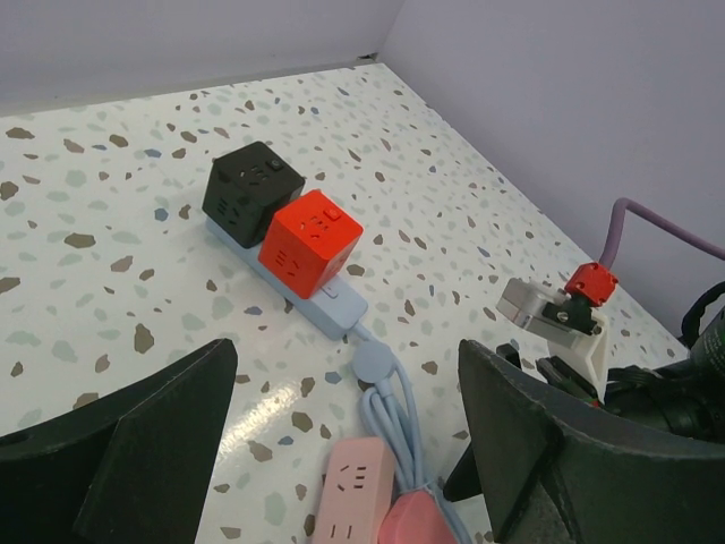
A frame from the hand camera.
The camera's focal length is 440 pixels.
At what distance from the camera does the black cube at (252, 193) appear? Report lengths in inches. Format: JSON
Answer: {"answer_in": 14.0}
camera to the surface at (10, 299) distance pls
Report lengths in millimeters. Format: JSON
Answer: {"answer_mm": 311}
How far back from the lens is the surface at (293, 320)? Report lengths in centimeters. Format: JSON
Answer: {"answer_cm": 40.6}
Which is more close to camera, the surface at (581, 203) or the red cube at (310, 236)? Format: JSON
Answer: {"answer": "red cube at (310, 236)"}
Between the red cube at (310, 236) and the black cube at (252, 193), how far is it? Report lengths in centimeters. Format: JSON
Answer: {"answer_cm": 5.9}
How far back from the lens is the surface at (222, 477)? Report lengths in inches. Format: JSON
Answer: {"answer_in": 12.0}
